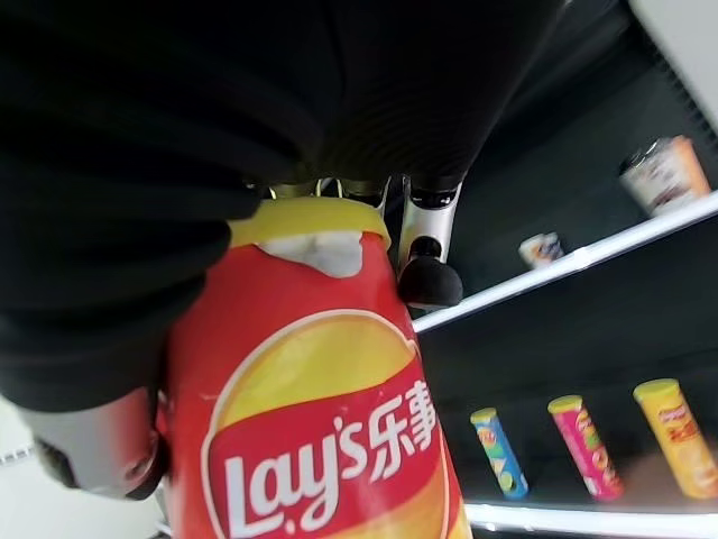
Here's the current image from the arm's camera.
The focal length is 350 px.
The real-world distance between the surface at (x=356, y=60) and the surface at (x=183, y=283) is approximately 5 centimeters.
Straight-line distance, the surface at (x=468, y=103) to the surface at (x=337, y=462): 8 centimeters.
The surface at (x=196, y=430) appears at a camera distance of 8 centimeters.
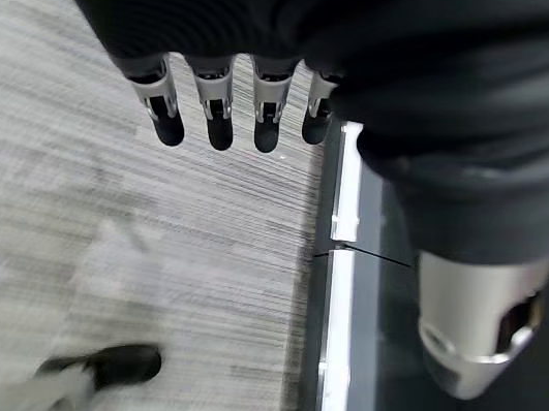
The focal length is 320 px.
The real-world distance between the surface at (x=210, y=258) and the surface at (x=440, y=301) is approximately 58 centimeters.
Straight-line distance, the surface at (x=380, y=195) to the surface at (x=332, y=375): 35 centimeters.
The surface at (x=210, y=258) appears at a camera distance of 63 centimeters.
